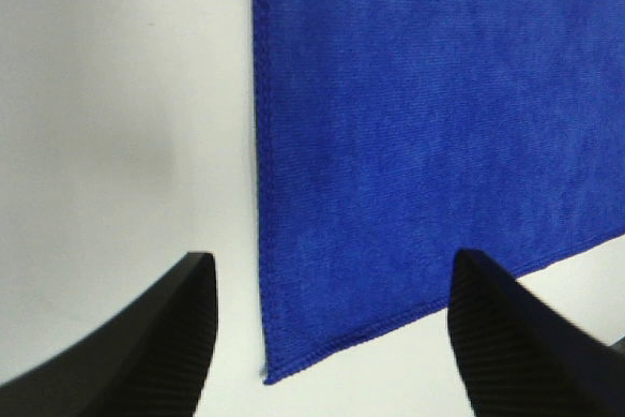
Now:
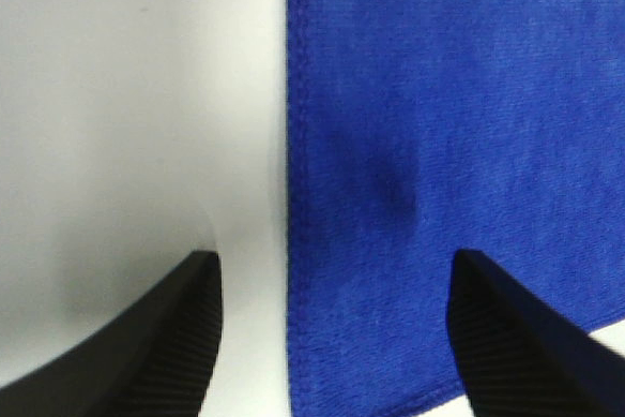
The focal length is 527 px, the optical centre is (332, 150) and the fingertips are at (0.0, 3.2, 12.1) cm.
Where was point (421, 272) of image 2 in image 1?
[360, 227]
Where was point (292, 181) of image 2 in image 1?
[260, 154]
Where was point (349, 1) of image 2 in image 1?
[298, 21]
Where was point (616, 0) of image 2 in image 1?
[499, 23]
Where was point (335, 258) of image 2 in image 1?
[294, 213]
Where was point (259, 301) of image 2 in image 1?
[237, 245]
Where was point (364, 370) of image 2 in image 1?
[319, 304]
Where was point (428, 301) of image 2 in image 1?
[367, 251]
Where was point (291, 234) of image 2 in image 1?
[260, 194]
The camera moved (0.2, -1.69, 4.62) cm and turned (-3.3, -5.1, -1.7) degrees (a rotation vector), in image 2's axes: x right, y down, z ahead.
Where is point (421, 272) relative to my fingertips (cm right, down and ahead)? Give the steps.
Same point in image 1: (360, 227)
Lens distortion: small
Without the rotation = (360, 227) rotated by (3.3, 5.1, 1.7) degrees = (405, 198)
Disparity in y = 198 - 272 = -74 px
Pixels from centre = 198 - 150 = 48 px
Depth = (focal length * move down - pixels from centre * move ahead) / disparity = (527 * (-1.69) - 48 * 4.62) / (-74) = (-890.63 - 221.76) / (-74) = -1112.39 / (-74) = 15.0 cm
Right of the camera = (x - centre x) * depth / focal length = (421 - 332) * 15.0 / 527 = 2.5 cm
Down from the camera = (y - centre y) * depth / focal length = (272 - 150) * 15.0 / 527 = 3.5 cm
Offset = (right, down, depth) - fingertips = (2.5, 3.5, 15.0) - (0.0, 3.2, 12.1) = (2.5, 0.3, 2.9) cm
Between the fingers? no
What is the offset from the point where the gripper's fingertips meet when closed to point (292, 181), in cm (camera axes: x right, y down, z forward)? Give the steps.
Same point in image 1: (260, 154)
Lens distortion: small
Without the rotation = (260, 154) rotated by (3.3, 5.1, 1.7) degrees = (308, 122)
Disparity in y = 122 - 181 = -59 px
Pixels from centre = 122 - 150 = -28 px
Depth = (focal length * move down - pixels from centre * move ahead) / disparity = (527 * (-1.69) - (-28) * 4.62) / (-59) = (-890.63 - (-129.36)) / (-59) = -761.27 / (-59) = 12.9 cm
Right of the camera = (x - centre x) * depth / focal length = (292 - 332) * 12.9 / 527 = -1.0 cm
Down from the camera = (y - centre y) * depth / focal length = (181 - 150) * 12.9 / 527 = 0.8 cm
Offset = (right, down, depth) - fingertips = (-1.0, 0.8, 12.9) - (0.0, 3.2, 12.1) = (-1.0, -2.4, 0.8) cm
Between the fingers? no
